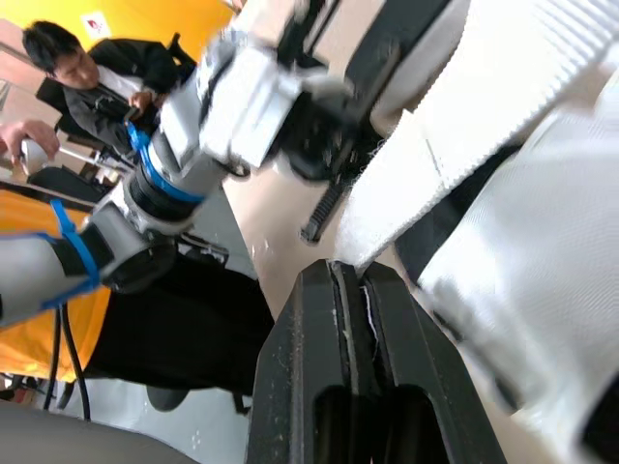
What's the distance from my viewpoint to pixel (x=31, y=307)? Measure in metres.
0.28 m.
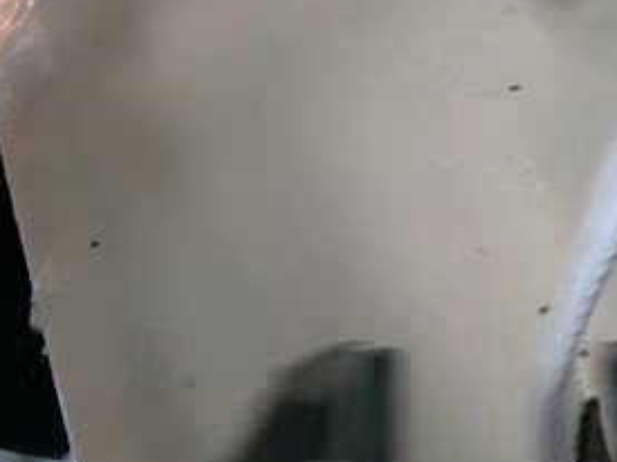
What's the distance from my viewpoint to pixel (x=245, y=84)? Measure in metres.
0.20 m.
